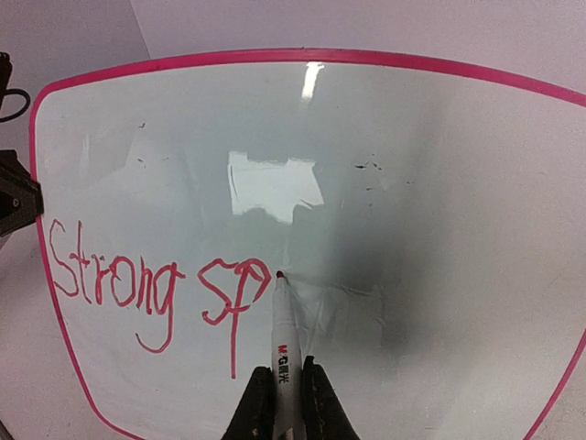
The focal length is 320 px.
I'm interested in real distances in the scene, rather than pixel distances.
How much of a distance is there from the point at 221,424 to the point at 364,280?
0.146m

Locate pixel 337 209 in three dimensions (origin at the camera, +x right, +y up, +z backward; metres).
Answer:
(0.022, 0.004, -0.135)

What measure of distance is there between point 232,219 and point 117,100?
8.9 centimetres

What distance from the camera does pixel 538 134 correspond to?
0.353ft

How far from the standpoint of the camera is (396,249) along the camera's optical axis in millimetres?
134

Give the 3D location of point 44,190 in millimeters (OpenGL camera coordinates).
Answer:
(-161, 19, -166)

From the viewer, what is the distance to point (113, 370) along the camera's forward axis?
193mm

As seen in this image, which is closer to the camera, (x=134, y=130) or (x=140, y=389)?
(x=134, y=130)

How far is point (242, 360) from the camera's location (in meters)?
0.165

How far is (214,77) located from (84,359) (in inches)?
8.95

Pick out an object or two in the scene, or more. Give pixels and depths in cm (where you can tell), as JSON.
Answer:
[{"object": "marker", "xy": [279, 317]}, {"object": "whiteboard", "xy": [412, 182], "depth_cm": 12.6}]

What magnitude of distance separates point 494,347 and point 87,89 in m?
0.266

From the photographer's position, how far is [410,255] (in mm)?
133

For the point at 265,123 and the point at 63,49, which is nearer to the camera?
the point at 265,123

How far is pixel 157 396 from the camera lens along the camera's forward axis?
18.9 cm

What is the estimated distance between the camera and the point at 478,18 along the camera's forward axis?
0.350m

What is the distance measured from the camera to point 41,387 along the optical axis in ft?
0.887
